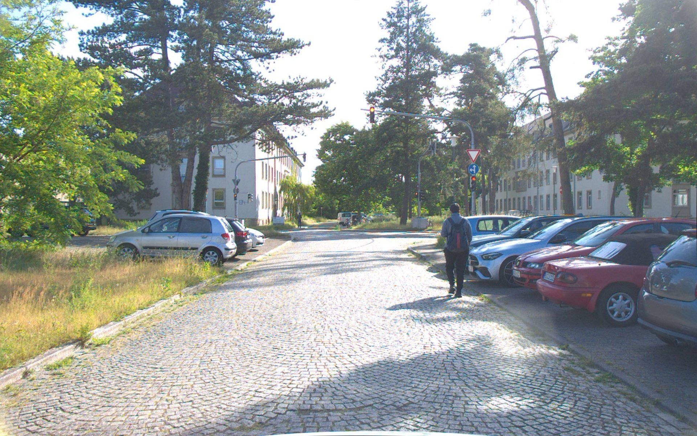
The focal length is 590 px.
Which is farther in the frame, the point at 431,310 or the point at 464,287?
the point at 464,287

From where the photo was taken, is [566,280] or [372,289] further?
[372,289]

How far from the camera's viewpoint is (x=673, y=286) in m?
6.34

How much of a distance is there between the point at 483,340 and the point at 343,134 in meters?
68.5

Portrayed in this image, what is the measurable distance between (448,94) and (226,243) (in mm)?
42689

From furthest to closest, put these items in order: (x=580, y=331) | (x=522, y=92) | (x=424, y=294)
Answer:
1. (x=522, y=92)
2. (x=424, y=294)
3. (x=580, y=331)

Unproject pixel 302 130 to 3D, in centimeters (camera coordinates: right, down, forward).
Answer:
(-327, -508, 3727)

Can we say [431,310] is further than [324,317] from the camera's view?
Yes

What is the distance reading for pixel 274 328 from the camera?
25.8 ft

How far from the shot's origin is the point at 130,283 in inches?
463

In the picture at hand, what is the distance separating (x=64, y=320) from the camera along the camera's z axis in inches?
314

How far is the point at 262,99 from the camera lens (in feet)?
137

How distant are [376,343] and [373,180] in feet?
176

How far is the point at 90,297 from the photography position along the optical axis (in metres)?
9.04

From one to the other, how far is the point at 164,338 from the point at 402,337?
3066 millimetres

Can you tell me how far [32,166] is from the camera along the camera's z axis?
16.9 meters

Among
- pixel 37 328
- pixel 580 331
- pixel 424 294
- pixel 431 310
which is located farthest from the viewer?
pixel 424 294

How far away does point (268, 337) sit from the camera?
24.1 feet

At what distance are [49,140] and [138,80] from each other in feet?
67.5

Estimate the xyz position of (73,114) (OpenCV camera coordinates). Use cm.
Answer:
(-742, -250, 1549)

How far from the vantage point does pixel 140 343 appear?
24.2 ft

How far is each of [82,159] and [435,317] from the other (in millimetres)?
11316

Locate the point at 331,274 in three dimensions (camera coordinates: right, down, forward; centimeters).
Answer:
(-59, 146, 1491)
